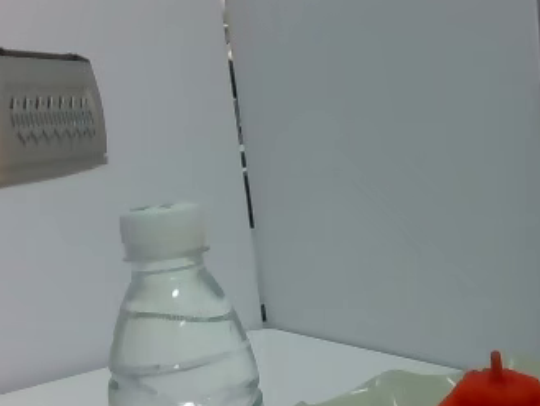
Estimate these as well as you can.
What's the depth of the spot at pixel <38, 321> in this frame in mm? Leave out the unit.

893

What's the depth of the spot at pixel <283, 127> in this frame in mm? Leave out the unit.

919

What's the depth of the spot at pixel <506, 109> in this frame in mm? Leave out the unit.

670

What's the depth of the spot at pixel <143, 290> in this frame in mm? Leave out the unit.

392

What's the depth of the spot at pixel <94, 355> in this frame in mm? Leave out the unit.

918

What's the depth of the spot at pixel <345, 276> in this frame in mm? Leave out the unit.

871

